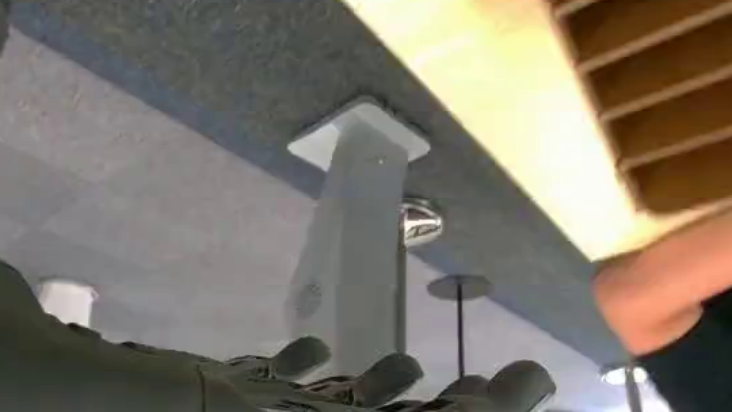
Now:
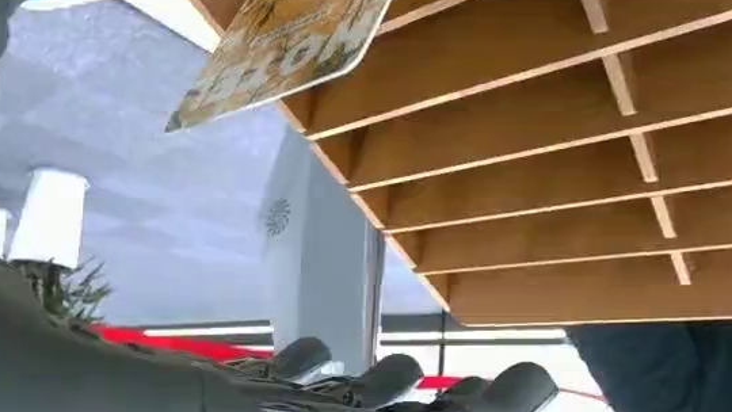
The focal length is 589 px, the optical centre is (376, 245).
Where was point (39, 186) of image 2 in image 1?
[50, 296]
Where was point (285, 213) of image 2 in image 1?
[314, 297]
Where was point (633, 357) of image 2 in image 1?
[712, 383]
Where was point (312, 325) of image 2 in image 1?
hidden
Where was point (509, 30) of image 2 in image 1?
out of view
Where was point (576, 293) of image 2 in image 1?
out of view
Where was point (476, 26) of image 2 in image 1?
out of view
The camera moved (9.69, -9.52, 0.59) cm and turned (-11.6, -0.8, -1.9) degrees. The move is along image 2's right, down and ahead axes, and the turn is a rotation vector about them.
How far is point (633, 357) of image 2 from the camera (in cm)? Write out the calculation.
Same point in image 1: (712, 383)
Lens distortion: small
Corrected for the turn = (712, 383) rotated by (11.6, 0.8, 1.9) degrees = (711, 273)
Parallax in y = 273 - 357 = -84 px
Pixels from centre = 273 - 245 = 28 px
Depth = (focal length × move down - pixels from centre × move ahead) / parallax = (589 × (-9.52) - 28 × 0.59) / (-84) = (-5607.28 - 16.52) / (-84) = -5623.8 / (-84) = 67.0 cm
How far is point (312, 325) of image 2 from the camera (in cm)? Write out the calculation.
Same point in image 1: hidden, so can't triangulate
Estimated depth ≈ 135.1 cm
